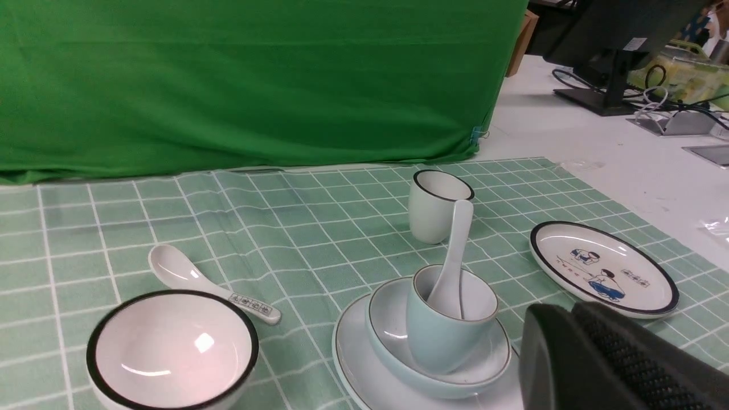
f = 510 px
Query: Between the point at (459, 110) and the point at (162, 121), what's closest to the camera?
Result: The point at (162, 121), by the look of it.
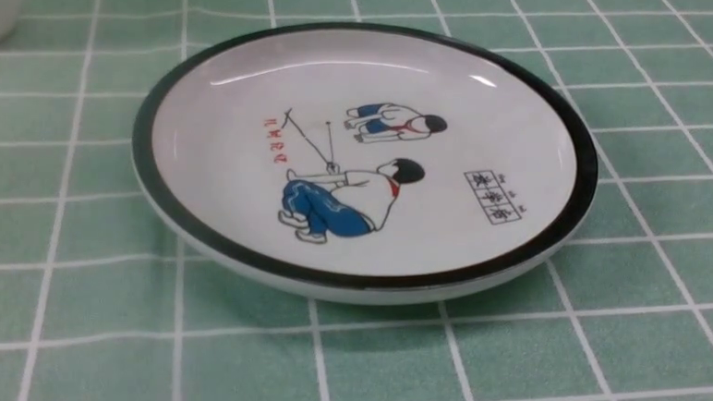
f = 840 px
Query: Between the point at (630, 91) and the point at (3, 162), what's closest to the camera?
Result: The point at (3, 162), by the look of it.
